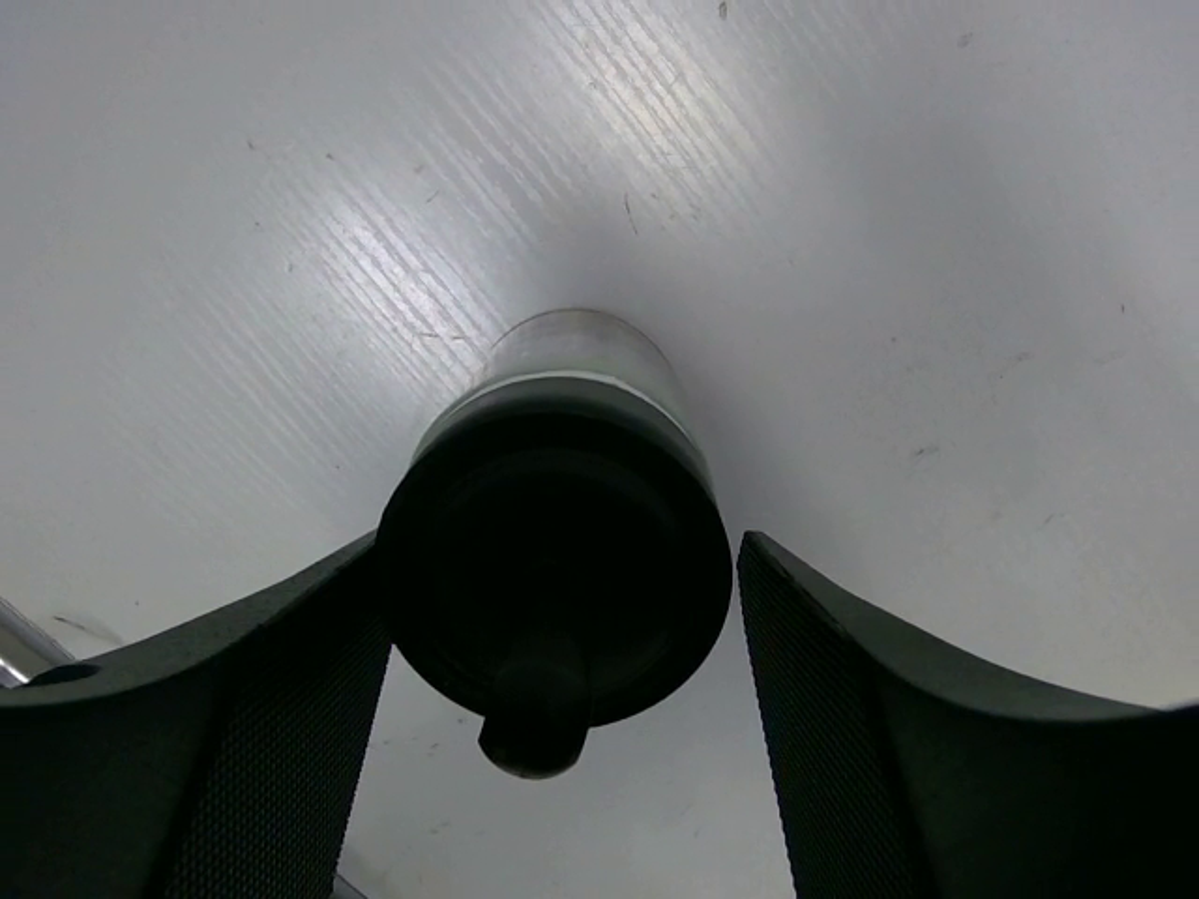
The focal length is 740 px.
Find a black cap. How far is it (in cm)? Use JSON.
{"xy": [555, 566], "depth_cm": 11.3}
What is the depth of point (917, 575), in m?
0.235
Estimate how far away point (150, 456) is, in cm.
22.5
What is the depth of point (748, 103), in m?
0.191
